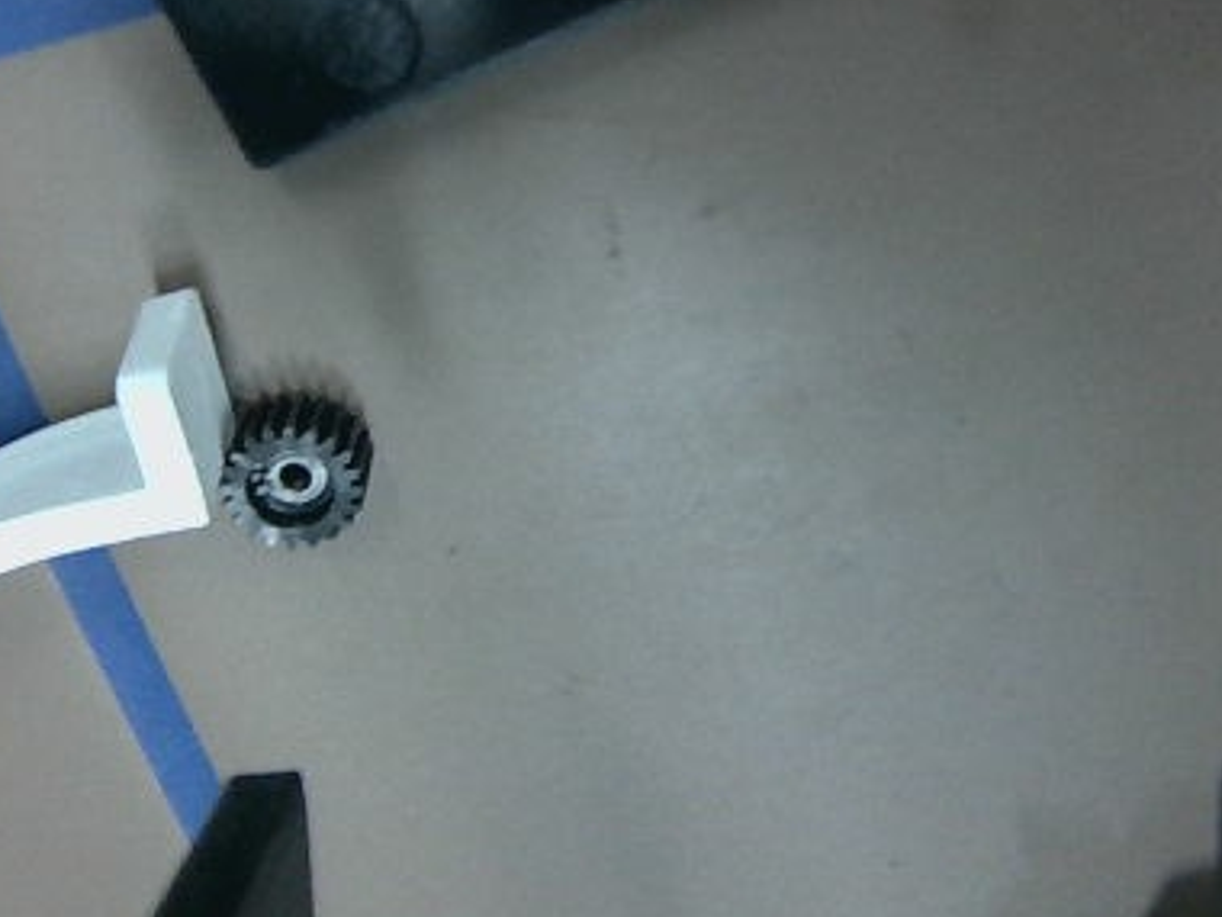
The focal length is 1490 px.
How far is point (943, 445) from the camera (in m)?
0.237
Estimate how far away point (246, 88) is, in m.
0.198
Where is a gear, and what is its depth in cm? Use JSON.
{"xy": [297, 464], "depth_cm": 22.5}
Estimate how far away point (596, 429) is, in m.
0.232
